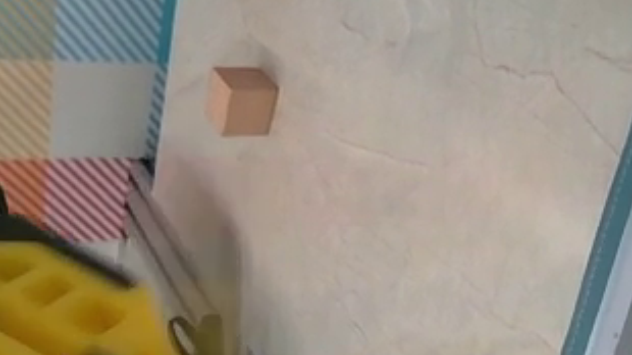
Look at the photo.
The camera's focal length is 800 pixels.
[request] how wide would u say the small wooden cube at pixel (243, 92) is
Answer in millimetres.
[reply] 39 millimetres.
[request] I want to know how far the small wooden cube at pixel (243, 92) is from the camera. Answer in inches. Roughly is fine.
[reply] 18 inches.
